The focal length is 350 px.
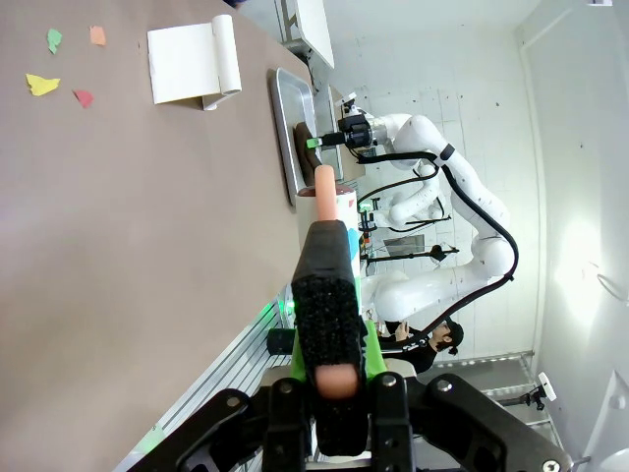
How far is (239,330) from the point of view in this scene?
0.549 m

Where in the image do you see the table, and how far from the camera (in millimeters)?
[119, 246], 322 millimeters

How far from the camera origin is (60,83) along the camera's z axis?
0.237m

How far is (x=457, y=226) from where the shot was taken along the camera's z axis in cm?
387.9

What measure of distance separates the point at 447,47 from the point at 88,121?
13.917 feet

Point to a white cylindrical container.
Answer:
[339, 203]

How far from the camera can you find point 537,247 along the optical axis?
3.646 m

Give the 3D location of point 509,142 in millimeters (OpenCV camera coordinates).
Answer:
(2127, -1273, 3492)

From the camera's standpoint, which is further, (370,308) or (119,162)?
(370,308)

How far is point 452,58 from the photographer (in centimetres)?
346.8

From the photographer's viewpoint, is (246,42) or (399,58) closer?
(246,42)

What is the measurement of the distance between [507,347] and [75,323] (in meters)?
4.807

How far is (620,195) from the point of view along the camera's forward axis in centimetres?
184.0

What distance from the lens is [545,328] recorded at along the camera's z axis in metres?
3.555

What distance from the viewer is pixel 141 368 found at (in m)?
0.332

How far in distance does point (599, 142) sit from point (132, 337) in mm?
3017

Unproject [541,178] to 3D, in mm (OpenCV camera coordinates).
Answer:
(2438, -847, 3365)

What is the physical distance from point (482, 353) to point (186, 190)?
4.661 metres

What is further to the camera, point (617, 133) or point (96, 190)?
point (617, 133)
